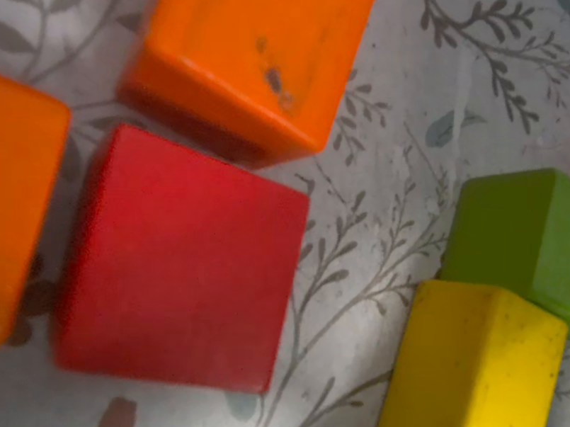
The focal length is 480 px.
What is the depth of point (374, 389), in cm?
12.2
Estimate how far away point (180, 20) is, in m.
0.06
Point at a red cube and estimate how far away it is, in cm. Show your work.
Pixel: (180, 259)
Edges: (154, 381), (207, 156)
Size in the image = √((207 - 154)² + (381 - 156)²) = 231 px
Actual size ≈ 3.0 cm
Depth = focal length × actual size / size in the image = 480 × 3.0 / 231 = 6.2 cm
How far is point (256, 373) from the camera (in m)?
0.07
